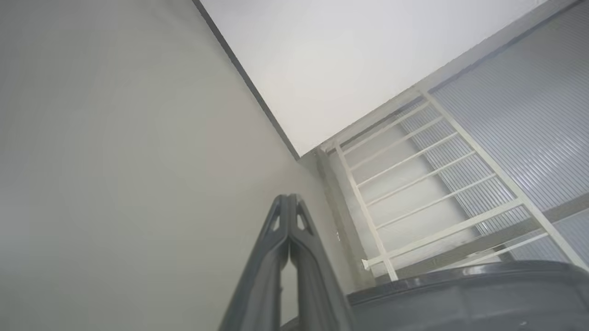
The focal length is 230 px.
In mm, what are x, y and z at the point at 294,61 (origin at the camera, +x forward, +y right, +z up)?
(1174, 2, 519)

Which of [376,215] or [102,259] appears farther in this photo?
[376,215]

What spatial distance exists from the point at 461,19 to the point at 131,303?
145.7 centimetres

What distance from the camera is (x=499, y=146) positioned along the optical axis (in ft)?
3.780

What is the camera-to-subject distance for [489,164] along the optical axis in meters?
1.100

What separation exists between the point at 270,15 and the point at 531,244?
63.38 inches

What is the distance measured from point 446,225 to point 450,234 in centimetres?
5.4

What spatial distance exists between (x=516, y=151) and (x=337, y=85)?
969 mm

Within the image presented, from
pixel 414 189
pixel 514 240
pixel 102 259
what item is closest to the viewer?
pixel 102 259

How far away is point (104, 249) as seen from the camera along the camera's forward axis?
0.426 meters

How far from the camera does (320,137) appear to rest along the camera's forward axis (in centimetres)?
128.4

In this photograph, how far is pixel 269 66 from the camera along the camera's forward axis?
1.215 m

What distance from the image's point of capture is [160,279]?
1.590 feet

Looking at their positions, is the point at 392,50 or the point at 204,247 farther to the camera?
the point at 392,50

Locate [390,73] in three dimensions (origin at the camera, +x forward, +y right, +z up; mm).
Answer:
(1081, 467, 421)

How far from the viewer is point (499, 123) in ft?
3.880

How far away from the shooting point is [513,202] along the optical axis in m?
0.995

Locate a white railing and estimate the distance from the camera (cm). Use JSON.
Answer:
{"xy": [414, 183], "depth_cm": 130.1}
